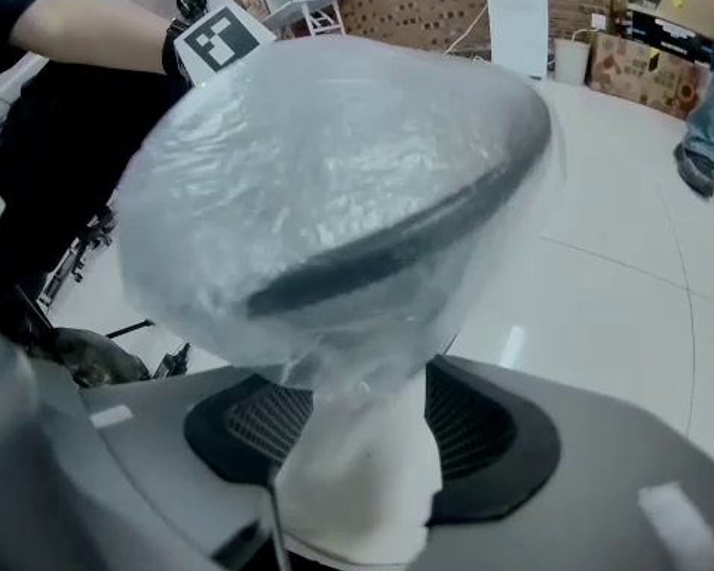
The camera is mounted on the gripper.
Please compute the straight-line distance between pixel (549, 260) and pixel (526, 63). [mm] Roughly is fine.
1264
depth check: pixel (526, 63) beyond pixel (392, 408)? Write 1 for yes and 0 for no.
1
What's the distance from my viewpoint to pixel (361, 423)? [mm] Roughly is fine.
266
